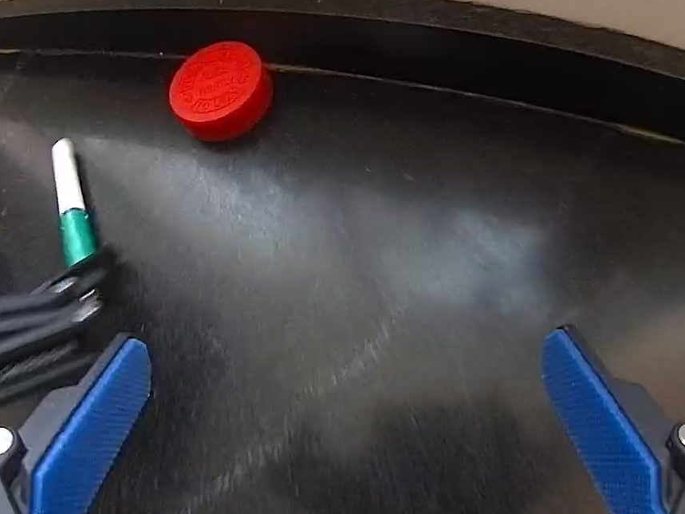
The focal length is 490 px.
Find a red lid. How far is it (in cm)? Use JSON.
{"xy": [222, 91], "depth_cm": 21.9}
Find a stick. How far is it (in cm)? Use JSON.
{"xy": [72, 205], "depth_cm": 20.9}
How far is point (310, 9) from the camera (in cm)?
20.5
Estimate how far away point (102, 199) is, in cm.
22.6
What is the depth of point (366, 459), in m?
0.16
